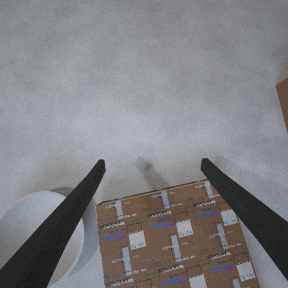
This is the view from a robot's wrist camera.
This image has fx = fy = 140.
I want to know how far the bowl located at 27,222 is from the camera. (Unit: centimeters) 16.8 cm
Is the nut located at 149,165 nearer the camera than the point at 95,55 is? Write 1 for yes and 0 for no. 1
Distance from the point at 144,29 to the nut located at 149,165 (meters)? 0.246 m
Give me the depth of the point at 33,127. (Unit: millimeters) 200 mm
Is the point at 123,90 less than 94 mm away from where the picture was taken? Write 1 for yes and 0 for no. 0
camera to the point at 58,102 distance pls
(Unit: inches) 8.3 in
